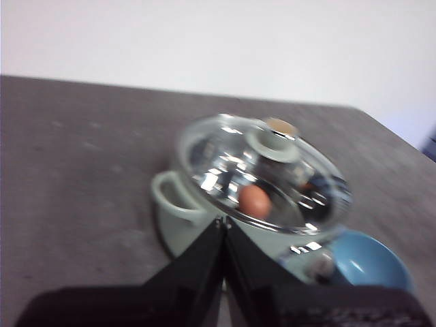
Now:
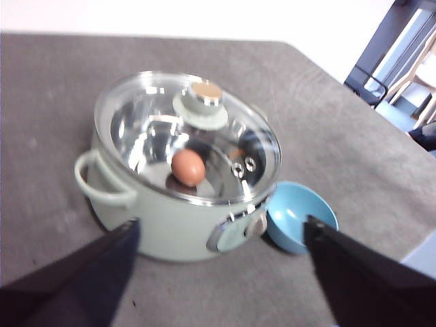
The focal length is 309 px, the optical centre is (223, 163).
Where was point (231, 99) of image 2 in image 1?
[303, 142]
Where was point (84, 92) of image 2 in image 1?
[165, 134]
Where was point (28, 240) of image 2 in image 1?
[99, 249]
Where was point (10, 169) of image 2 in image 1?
[95, 187]
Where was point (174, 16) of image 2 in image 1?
[249, 78]
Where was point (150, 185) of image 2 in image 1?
[220, 204]
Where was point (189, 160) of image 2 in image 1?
[254, 194]
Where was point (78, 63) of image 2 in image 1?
[162, 111]
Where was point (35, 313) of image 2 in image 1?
on the gripper
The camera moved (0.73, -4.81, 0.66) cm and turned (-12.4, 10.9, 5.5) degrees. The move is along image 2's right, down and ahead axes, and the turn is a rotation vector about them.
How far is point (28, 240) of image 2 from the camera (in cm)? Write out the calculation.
Same point in image 1: (99, 249)
Lens distortion: small
Without the rotation = (99, 249) rotated by (12.4, -10.9, -5.5) degrees = (38, 200)
Shift in y = 200 - 240 = -40 px
Pixels from centre = 200 - 163 = 37 px
Depth = (focal length * move down - pixels from centre * move ahead) / shift = (309 * (-4.81) - 37 * 0.66) / (-40) = (-1486.29 - 24.42) / (-40) = -1510.71 / (-40) = 37.8 cm
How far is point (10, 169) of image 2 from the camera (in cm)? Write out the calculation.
Same point in image 1: (95, 187)
Lens distortion: small
Without the rotation = (95, 187) rotated by (12.4, -10.9, -5.5) degrees = (19, 135)
Shift in y = 135 - 169 = -34 px
Pixels from centre = 135 - 163 = -28 px
Depth = (focal length * move down - pixels from centre * move ahead) / shift = (309 * (-4.81) - (-28) * 0.66) / (-34) = (-1486.29 - (-18.48)) / (-34) = -1467.81 / (-34) = 43.2 cm
